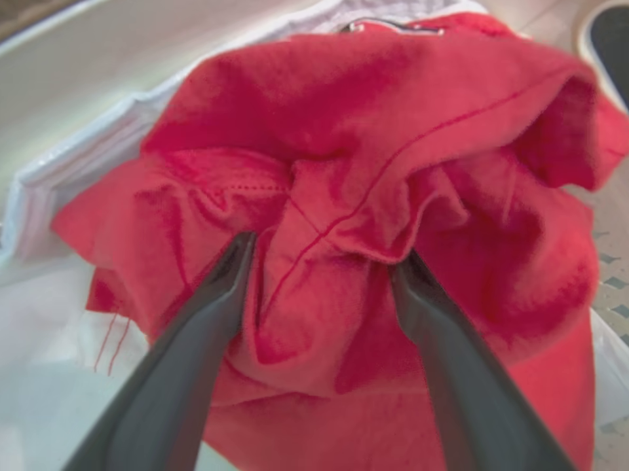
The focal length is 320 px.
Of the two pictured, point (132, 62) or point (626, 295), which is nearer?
point (132, 62)

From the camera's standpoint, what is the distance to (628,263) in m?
0.126

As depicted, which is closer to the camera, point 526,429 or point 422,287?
point 526,429

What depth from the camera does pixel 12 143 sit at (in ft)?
0.248

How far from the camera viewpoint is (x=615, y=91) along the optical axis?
0.102 metres

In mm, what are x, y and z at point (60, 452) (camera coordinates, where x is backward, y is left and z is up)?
(-127, 105, -90)

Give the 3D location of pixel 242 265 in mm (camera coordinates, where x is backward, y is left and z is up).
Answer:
(-86, 19, -8)

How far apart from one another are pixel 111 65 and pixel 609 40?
146 mm

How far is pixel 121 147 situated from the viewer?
98 mm

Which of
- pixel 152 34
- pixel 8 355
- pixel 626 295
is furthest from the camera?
pixel 626 295

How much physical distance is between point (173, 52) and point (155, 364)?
8.0cm

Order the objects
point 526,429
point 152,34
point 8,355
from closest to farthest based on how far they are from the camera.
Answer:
point 526,429, point 152,34, point 8,355

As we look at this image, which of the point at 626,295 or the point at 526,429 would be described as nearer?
the point at 526,429

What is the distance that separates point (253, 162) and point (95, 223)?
0.050 m

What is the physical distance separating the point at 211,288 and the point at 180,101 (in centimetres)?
5.6

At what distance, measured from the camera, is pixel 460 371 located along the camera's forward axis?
0.063m

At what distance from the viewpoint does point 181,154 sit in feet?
0.329

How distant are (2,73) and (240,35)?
6.0cm

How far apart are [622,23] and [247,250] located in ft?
0.430

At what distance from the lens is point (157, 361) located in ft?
0.208

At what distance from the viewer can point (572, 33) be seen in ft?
0.316

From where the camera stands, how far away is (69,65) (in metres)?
0.071

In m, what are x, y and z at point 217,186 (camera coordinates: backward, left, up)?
(-0.096, 0.029, 0.015)
